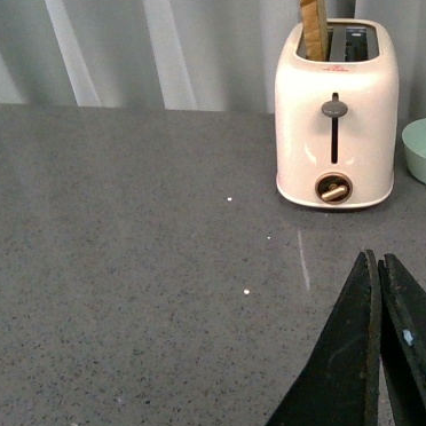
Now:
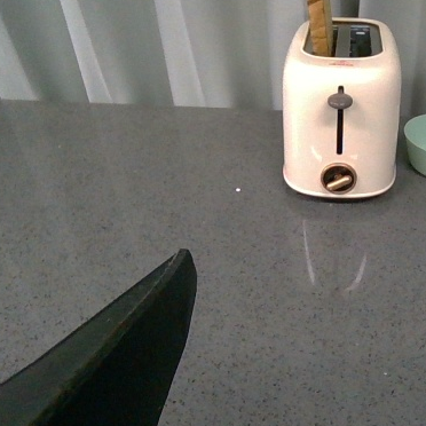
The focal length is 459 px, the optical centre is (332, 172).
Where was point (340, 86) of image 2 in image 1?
[334, 93]
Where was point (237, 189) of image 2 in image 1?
[229, 198]
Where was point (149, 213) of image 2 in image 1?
[136, 225]
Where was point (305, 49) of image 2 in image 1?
[298, 53]
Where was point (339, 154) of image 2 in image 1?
[334, 163]
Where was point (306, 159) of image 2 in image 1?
[299, 168]
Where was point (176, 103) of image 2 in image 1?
[167, 106]
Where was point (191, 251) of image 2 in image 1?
[180, 266]
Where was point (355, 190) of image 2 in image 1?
[351, 200]
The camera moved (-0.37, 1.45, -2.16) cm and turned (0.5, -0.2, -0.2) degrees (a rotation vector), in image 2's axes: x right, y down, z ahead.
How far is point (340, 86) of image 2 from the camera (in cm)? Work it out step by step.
In image 1: (334, 93)
Lens distortion: small
Corrected for the turn = (334, 93) rotated by (-0.5, 0.2, 0.2) degrees = (336, 97)
Parallax in y = 97 − 86 = 11 px
Pixels from centre = 97 − 172 = -75 px
Depth = (focal length × move down − pixels from centre × move ahead) ÷ parallax = (459 × 1.45 − (-75) × (-2.16)) ÷ 11 = (665.55 − 162) ÷ 11 = 503.55 ÷ 11 = 45.8 cm
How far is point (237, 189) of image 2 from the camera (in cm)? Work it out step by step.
In image 1: (229, 198)
Lens distortion: small
Corrected for the turn = (229, 198) rotated by (-0.5, 0.2, 0.2) degrees = (231, 202)
Parallax in y = 202 − 189 = 13 px
Pixels from centre = 202 − 172 = 30 px
Depth = (focal length × move down − pixels from centre × move ahead) ÷ parallax = (459 × 1.45 − 30 × (-2.16)) ÷ 13 = (665.55 − (-64.8)) ÷ 13 = 730.35 ÷ 13 = 56.2 cm
